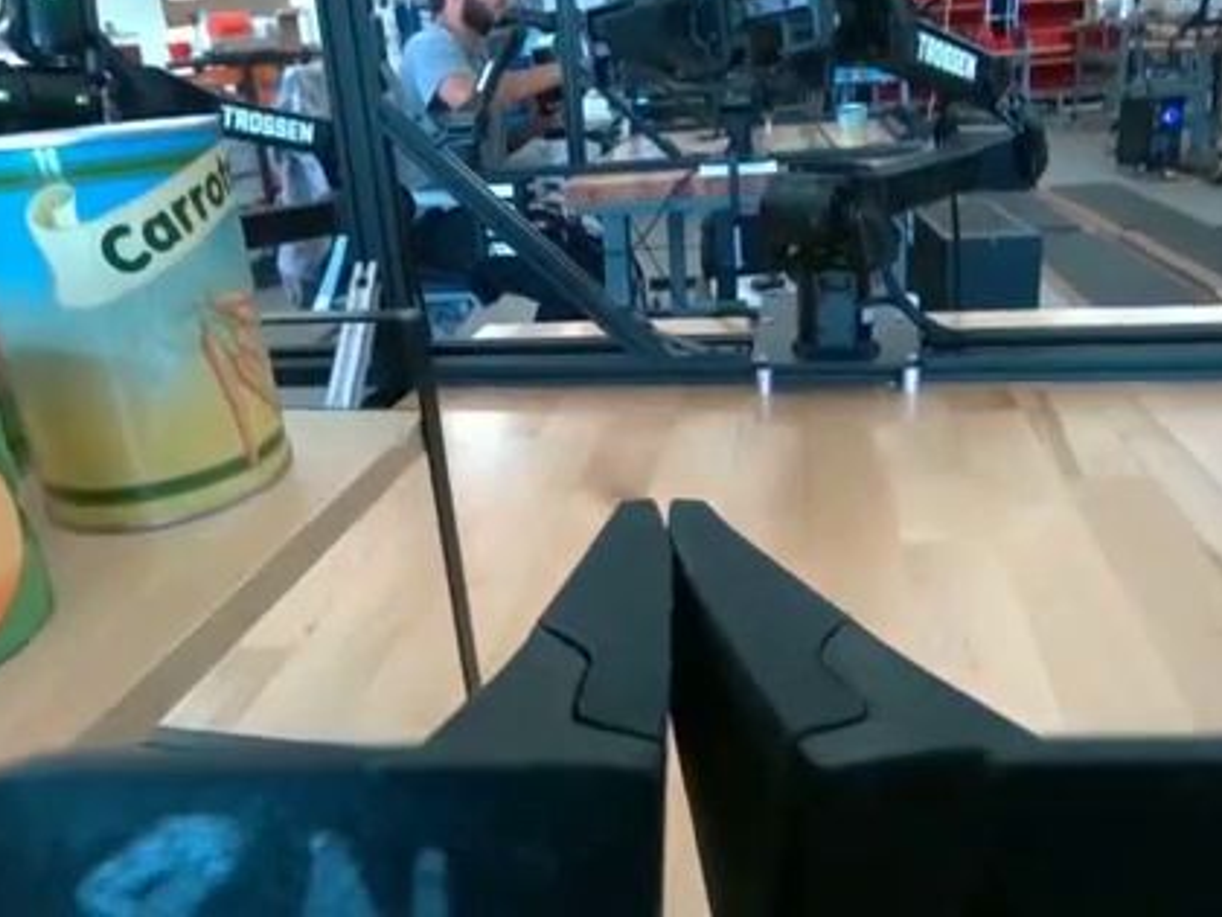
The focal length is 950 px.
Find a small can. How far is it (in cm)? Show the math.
Position in the image: (100, 205)
Opposite edges: (78, 129), (165, 521)
Span in the image = √((165 - 78)² + (521 - 129)²) = 402 px
Physical span ≈ 9.8 cm
Depth = focal length × physical span / span in the image = 950 × 9.8 / 402 = 23.2 cm
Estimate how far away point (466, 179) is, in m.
0.75
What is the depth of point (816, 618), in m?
0.07
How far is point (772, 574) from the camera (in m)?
0.08
